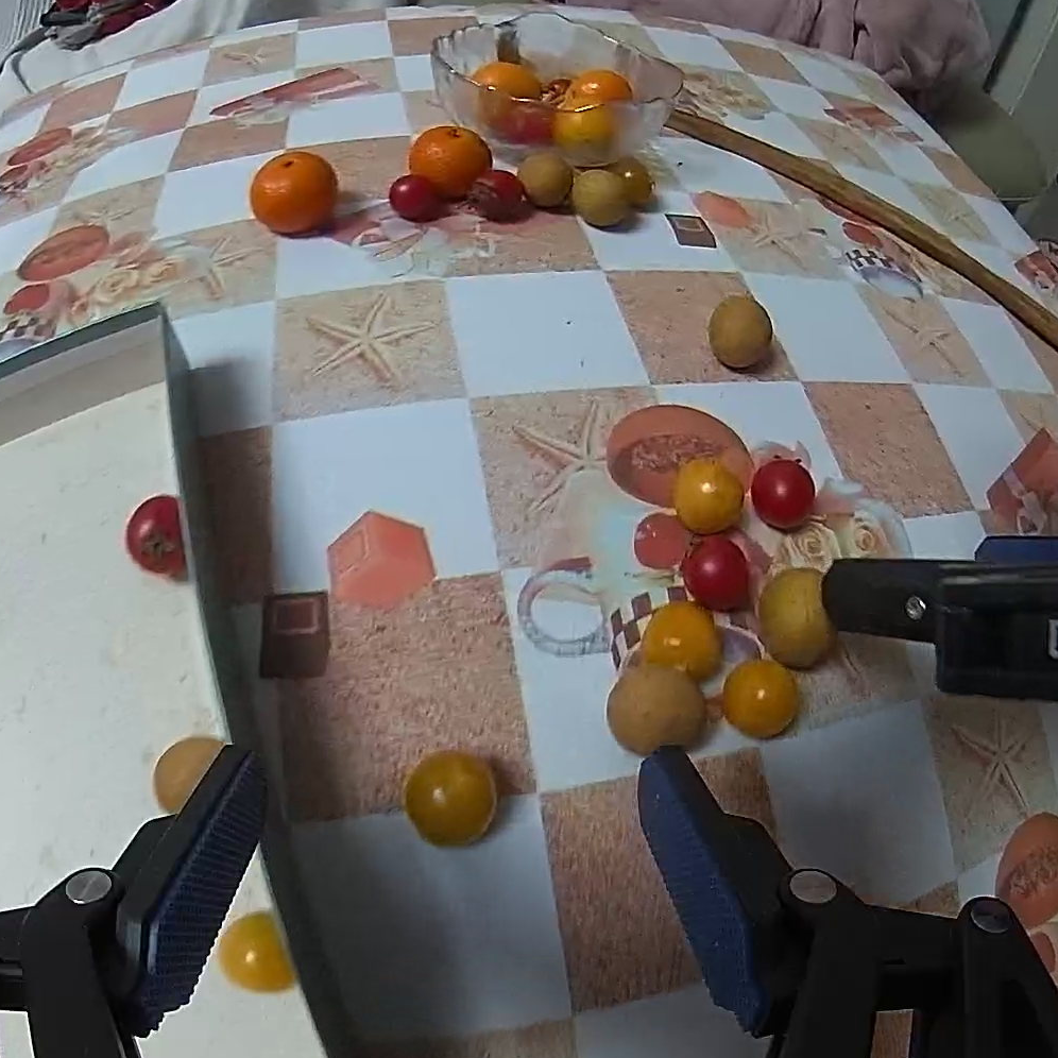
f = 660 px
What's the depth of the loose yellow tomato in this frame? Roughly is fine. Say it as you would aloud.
fifteen centimetres

